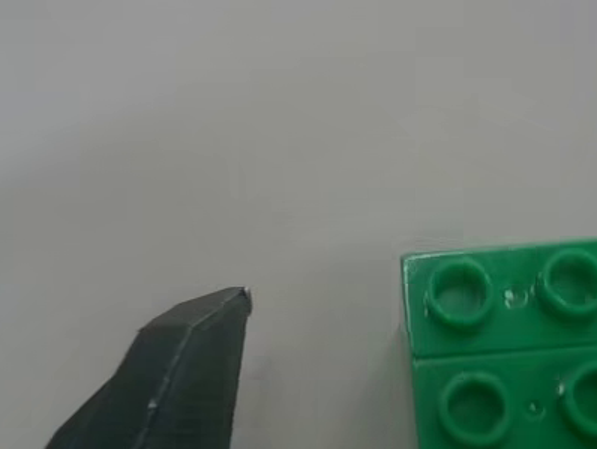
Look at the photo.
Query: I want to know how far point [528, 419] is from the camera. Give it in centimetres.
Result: Point [528, 419] sits about 7 centimetres away.
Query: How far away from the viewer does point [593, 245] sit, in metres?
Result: Roughly 0.08 metres from the viewpoint.
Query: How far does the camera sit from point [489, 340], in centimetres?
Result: Somewhere near 8 centimetres.
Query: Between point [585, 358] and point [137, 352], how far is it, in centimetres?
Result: Just about 6 centimetres.
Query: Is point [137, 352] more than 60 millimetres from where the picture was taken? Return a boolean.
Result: True
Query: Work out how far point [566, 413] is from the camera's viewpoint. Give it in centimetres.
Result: Somewhere near 7 centimetres.
